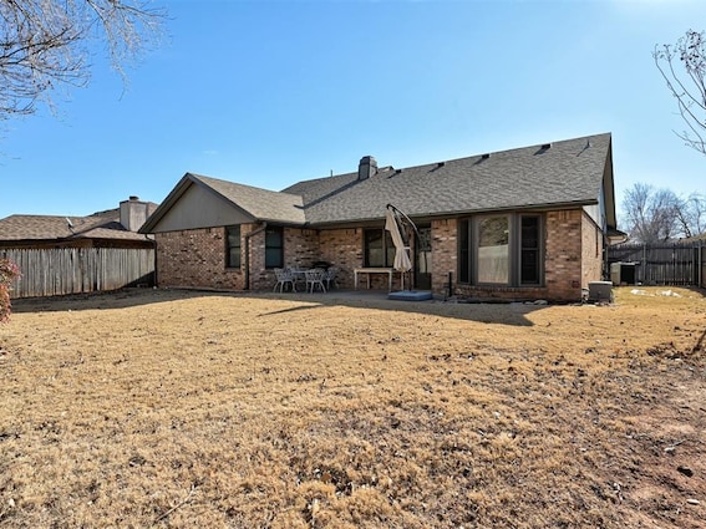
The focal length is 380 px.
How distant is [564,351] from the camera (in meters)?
5.05

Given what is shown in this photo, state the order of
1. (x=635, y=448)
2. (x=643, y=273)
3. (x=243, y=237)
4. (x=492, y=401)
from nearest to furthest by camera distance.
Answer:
(x=635, y=448) → (x=492, y=401) → (x=243, y=237) → (x=643, y=273)

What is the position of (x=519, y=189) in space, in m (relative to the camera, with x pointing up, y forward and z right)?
(2.17, 11.11, 4.83)

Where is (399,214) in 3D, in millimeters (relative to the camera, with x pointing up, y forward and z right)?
(1556, 11937, 1431)

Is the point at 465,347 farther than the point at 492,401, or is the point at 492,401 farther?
the point at 465,347

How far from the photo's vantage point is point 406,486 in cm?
227

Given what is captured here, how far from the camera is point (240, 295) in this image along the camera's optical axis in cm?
1267

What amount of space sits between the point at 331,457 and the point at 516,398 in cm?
189

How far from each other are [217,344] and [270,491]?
12.8ft

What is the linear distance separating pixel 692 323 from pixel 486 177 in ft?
24.6

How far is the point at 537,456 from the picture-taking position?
2552 millimetres

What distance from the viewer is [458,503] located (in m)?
2.11

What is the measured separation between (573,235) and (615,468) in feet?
29.2

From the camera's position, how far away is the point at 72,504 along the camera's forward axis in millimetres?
2115

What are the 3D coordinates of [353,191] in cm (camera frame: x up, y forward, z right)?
(324, 1686, -1)

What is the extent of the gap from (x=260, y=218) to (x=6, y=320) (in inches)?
334

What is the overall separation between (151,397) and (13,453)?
110cm

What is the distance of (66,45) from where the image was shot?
11.9 ft

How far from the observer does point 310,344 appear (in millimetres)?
5642

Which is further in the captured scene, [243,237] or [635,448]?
[243,237]

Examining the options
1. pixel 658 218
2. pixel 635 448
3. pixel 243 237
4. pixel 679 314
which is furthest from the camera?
pixel 658 218

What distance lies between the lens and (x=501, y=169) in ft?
43.6
